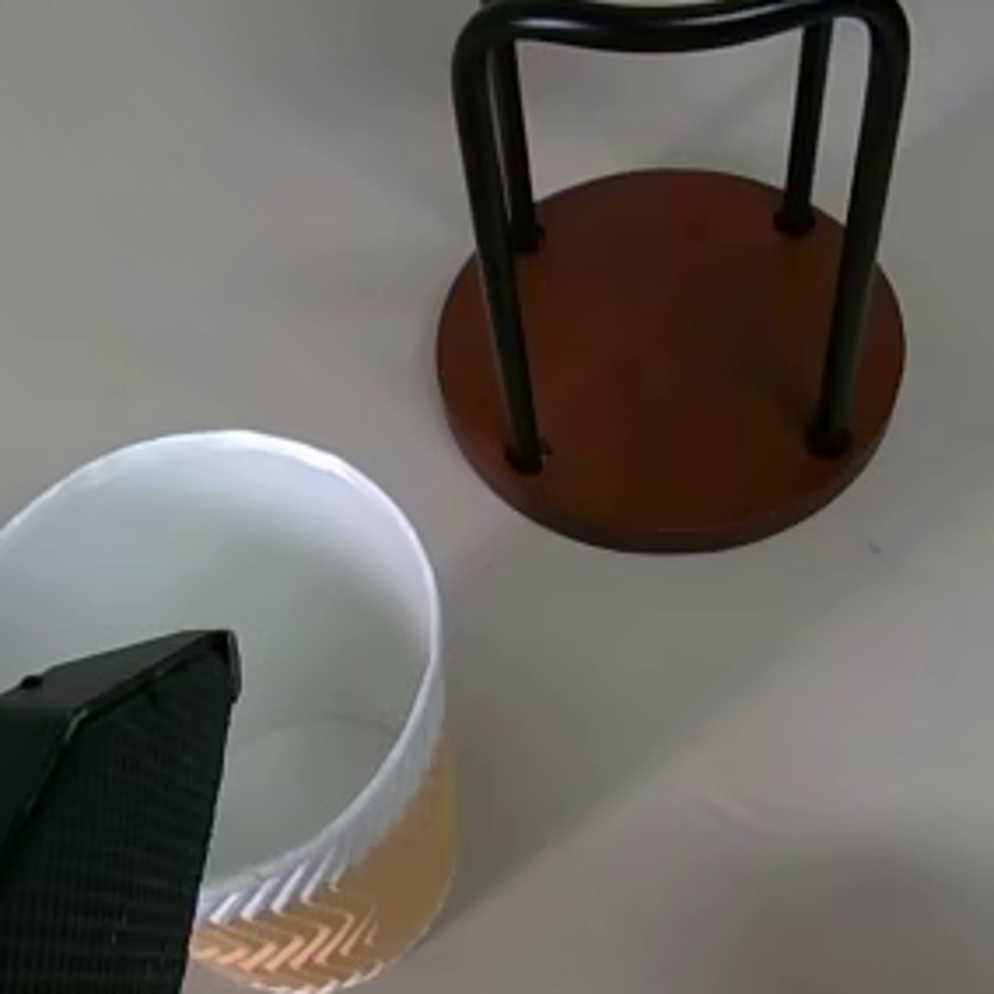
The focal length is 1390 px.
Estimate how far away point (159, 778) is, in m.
0.088
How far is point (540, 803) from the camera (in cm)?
26.9
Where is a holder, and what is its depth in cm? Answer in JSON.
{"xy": [659, 313], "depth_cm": 31.3}
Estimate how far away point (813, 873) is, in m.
0.258
